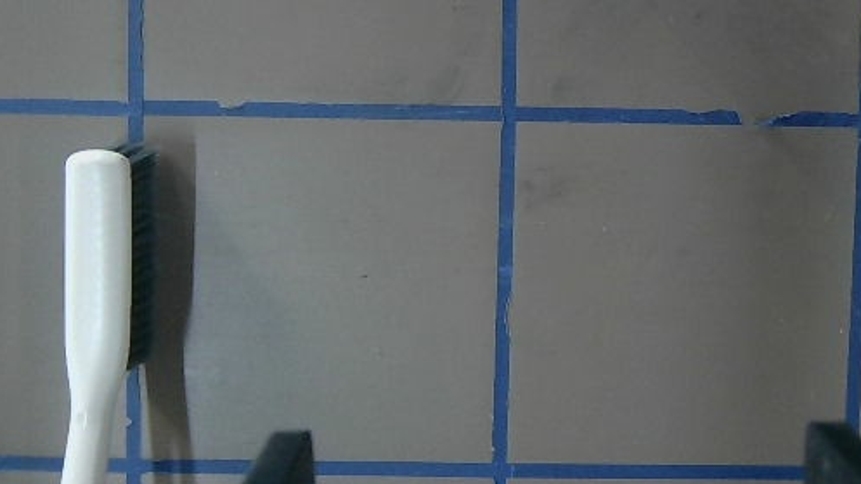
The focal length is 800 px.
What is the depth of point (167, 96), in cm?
52.1
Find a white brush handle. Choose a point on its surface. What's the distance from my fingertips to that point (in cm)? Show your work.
Where the fingertips would meet: pixel (556, 448), depth ~ 16.0 cm
White brush handle: pixel (97, 174), depth ~ 46.9 cm
Forward = object depth - fingertip depth = 46.9 - 16.0 = 30.9 cm
Right of the fingertips ~ -24.8 cm
Down from the fingertips ~ -4.4 cm
Straight-line distance = sqrt(forward**2 + right**2 + down**2) = sqrt(30.9**2 + (-24.8)**2 + (-4.4)**2) = 39.9 cm
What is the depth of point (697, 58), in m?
0.523
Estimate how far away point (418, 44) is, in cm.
52.1
